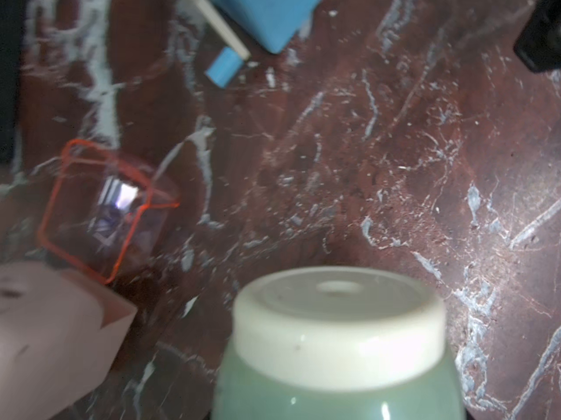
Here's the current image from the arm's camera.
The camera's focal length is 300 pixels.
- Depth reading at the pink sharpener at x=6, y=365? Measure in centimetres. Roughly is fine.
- 14 cm
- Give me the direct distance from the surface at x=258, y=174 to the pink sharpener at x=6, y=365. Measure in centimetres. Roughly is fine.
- 14 cm
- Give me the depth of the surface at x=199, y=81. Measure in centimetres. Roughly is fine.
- 20 cm
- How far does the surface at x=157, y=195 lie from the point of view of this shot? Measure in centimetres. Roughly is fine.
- 21 cm
